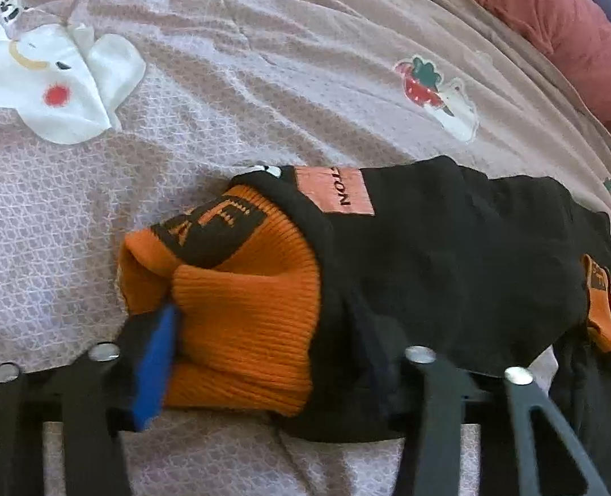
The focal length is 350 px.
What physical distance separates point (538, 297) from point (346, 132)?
0.144 m

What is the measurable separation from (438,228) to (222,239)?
0.112m

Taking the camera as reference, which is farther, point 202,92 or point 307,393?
point 202,92

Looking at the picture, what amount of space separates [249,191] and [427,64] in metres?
0.245

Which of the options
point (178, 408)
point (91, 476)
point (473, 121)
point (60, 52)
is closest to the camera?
point (91, 476)

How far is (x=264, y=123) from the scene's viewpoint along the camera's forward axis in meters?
0.162

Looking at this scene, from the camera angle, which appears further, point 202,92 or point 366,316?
point 202,92

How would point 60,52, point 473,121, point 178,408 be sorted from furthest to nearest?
1. point 473,121
2. point 60,52
3. point 178,408

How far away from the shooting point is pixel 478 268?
16.9cm

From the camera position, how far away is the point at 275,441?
0.331 ft

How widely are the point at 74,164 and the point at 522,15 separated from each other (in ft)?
1.930

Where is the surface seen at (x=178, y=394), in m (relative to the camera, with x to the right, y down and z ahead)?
(-0.035, 0.044, 0.091)

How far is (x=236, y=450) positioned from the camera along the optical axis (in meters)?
0.095

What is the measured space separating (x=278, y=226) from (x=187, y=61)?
110 millimetres

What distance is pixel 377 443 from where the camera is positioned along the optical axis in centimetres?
11.3

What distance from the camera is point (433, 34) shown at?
298 mm

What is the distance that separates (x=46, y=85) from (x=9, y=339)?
0.108m

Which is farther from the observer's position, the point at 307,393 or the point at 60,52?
the point at 60,52

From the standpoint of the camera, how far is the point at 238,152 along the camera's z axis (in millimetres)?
151

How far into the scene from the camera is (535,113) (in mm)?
359

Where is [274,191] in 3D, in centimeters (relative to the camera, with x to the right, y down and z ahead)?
(-1.1, -1.9, 11.9)

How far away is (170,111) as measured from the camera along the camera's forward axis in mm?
141

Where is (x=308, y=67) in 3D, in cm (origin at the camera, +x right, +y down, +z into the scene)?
(0.4, -11.9, 21.1)
